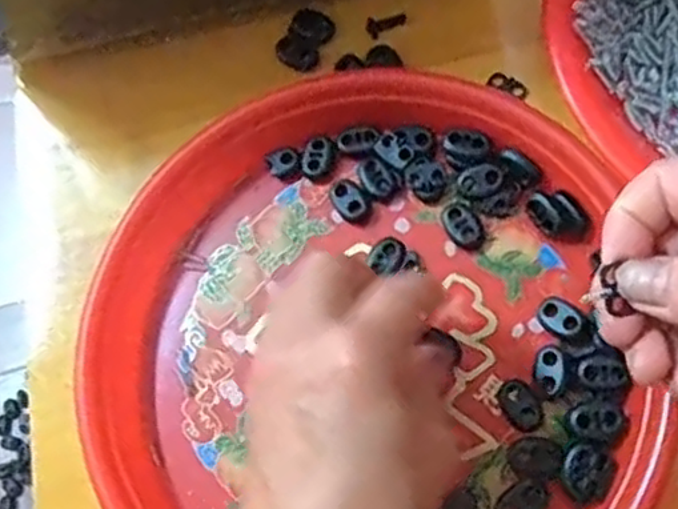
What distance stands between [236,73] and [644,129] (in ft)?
0.637

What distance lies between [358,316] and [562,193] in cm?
12.6

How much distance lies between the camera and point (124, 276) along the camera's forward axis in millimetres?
357

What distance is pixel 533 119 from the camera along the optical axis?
33.6 cm

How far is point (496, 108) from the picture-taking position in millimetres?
340

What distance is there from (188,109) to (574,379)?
0.733ft

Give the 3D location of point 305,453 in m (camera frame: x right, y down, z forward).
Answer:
(-0.010, 0.060, 0.247)

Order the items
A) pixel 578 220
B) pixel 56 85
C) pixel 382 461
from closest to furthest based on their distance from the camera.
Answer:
pixel 382 461 → pixel 578 220 → pixel 56 85

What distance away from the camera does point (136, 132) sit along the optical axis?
402mm

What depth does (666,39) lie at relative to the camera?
352 mm

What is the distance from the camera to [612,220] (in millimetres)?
267

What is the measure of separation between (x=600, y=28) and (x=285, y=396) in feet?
0.715

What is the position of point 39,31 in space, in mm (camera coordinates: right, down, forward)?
(-142, -106, 391)

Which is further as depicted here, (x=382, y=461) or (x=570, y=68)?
(x=570, y=68)

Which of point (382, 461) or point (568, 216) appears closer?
point (382, 461)

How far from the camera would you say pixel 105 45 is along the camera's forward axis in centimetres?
39.6

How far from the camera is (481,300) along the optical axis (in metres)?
0.343

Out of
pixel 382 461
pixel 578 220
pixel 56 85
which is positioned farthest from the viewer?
pixel 56 85

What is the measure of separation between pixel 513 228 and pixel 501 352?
0.178 ft

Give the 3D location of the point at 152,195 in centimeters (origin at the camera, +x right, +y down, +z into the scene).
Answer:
(-8.2, -2.6, 36.2)

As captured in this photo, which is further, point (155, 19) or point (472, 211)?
point (155, 19)

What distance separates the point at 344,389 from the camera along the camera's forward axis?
9.72 inches
